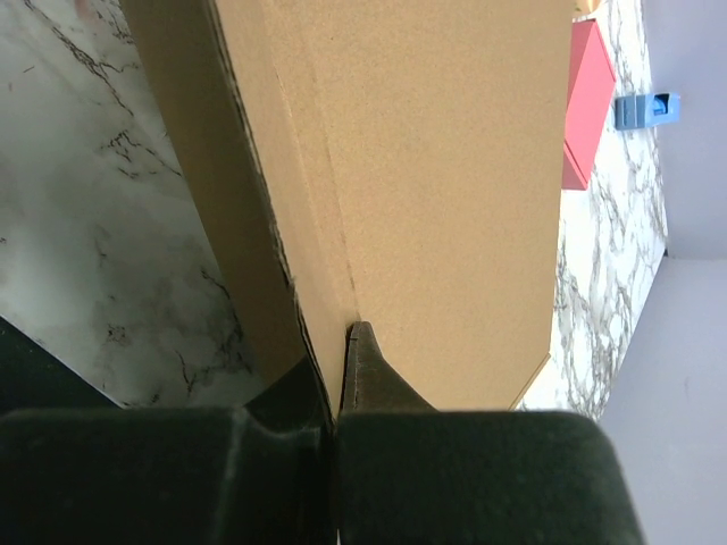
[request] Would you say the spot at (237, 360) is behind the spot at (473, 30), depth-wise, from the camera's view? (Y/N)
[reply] Y
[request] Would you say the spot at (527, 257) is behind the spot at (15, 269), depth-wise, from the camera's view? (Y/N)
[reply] Y
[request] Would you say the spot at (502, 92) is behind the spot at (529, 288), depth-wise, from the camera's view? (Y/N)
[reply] N
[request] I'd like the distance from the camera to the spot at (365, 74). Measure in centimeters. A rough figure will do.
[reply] 13 centimeters
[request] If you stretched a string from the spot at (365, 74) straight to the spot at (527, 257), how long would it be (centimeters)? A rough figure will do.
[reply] 15 centimeters
